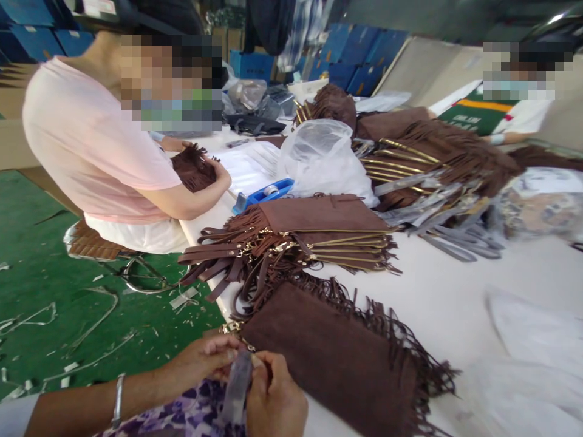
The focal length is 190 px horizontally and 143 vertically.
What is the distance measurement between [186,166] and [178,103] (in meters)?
0.330

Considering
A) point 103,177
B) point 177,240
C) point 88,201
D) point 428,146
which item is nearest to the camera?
point 103,177

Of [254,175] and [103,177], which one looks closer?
[103,177]

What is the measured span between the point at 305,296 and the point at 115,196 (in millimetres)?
539

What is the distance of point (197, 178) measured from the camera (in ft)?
1.879

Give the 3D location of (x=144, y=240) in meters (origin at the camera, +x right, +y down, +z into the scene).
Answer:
(-0.460, 0.093, 0.507)

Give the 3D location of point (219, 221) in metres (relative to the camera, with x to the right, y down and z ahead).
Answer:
(-0.213, 0.011, 0.527)

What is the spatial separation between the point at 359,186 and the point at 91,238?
3.037 feet

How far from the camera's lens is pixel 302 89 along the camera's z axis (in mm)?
1379

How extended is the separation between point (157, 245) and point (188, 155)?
440 mm

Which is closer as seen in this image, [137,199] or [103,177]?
[103,177]

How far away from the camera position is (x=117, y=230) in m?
0.452

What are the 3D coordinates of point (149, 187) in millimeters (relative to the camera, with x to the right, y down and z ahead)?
(-281, -82, 326)

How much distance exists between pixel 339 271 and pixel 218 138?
3.177 ft

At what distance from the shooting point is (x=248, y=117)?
121.0 centimetres

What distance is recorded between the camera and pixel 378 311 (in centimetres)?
46.6

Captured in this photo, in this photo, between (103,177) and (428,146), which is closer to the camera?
(103,177)

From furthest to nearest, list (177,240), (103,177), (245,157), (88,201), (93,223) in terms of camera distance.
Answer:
(245,157) → (177,240) → (93,223) → (88,201) → (103,177)

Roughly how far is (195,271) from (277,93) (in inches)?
64.10

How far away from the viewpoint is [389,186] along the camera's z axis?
69.0 cm

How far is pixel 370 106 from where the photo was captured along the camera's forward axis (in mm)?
1201

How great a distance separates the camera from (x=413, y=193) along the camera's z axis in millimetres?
671

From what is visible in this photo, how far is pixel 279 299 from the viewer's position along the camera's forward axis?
398mm
